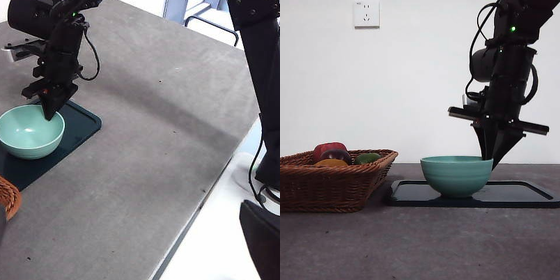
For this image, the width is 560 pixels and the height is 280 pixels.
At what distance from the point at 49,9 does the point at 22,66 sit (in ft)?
1.138

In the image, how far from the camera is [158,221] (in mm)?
531

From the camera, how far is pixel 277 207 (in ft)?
1.929

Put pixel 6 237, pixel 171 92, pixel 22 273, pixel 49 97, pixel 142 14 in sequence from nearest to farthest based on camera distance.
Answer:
1. pixel 22 273
2. pixel 6 237
3. pixel 49 97
4. pixel 171 92
5. pixel 142 14

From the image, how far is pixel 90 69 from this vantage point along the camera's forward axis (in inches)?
33.01

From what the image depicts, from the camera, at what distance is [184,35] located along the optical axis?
1078 mm

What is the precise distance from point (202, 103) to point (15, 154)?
0.467 metres

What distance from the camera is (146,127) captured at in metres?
0.703

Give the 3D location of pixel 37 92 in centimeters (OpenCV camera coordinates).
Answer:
(-18.5, -8.5, 56.4)

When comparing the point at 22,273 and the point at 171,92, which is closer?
the point at 22,273

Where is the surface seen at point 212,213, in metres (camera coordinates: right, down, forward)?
(0.127, 0.128, 0.563)

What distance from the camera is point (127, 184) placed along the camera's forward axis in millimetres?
578

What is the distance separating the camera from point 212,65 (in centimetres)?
95.2

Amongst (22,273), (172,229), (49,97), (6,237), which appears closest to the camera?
(22,273)

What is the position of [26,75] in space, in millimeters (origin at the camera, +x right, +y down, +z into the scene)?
(-284, -164, 779)

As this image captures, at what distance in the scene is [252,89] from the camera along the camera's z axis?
0.882 metres

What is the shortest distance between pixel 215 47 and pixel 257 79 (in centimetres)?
55.8

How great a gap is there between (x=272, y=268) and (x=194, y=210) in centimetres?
46.9

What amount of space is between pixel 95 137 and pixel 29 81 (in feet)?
0.812

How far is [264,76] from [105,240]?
36.3 cm

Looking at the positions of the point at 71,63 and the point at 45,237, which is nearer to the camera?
the point at 45,237

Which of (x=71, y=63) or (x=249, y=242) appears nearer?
(x=249, y=242)

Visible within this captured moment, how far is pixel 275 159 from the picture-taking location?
573 millimetres
